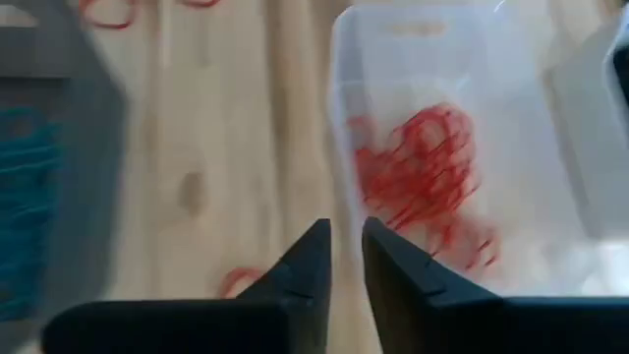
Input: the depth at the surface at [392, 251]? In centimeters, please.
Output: 7.7cm
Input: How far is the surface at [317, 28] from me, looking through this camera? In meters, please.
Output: 0.294m
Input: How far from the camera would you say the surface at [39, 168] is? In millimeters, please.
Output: 213mm
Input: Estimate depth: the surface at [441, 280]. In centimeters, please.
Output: 6.4cm
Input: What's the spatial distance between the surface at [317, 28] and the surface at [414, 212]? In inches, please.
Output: 7.4in
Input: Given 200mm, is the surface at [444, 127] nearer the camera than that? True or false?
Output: false
